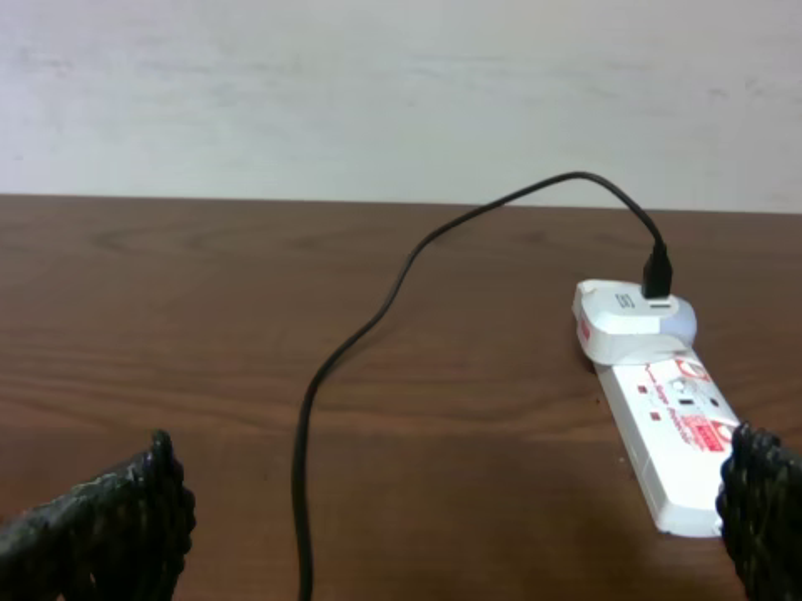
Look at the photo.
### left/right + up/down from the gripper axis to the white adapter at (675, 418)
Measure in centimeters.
right by 12.7 centimeters, down by 11.6 centimeters

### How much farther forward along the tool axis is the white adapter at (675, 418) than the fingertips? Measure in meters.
0.176 meters

